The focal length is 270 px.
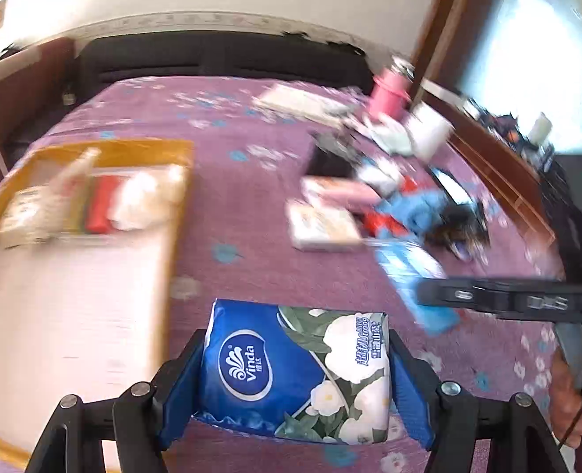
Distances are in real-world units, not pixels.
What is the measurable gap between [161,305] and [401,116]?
0.690m

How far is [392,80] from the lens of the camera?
55.6 cm

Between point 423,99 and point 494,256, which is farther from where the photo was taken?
point 423,99

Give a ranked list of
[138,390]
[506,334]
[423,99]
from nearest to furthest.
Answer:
1. [138,390]
2. [506,334]
3. [423,99]

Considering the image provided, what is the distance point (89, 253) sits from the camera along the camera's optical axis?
0.189 metres

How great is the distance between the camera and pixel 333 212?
0.898ft

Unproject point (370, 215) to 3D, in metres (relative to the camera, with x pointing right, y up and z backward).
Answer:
(0.085, 0.024, -0.284)

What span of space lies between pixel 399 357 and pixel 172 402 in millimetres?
79

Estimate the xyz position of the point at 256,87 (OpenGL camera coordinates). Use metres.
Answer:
(-0.086, 0.377, -0.613)

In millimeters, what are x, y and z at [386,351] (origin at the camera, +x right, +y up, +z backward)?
(35, -42, -89)

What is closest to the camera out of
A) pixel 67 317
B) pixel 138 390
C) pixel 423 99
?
pixel 138 390

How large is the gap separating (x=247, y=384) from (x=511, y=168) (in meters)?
1.176

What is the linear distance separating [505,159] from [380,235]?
3.267 ft

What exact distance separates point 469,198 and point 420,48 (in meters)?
1.488

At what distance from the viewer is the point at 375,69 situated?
1.605 meters

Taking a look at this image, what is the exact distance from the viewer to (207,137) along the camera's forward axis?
0.369m

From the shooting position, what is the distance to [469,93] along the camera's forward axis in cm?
121.2

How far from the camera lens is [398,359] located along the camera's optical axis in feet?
0.278

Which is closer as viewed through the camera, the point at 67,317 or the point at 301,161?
the point at 67,317

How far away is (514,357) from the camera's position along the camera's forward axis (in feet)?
0.686

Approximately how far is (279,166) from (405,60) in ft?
6.265

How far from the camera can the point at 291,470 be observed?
0.118 metres
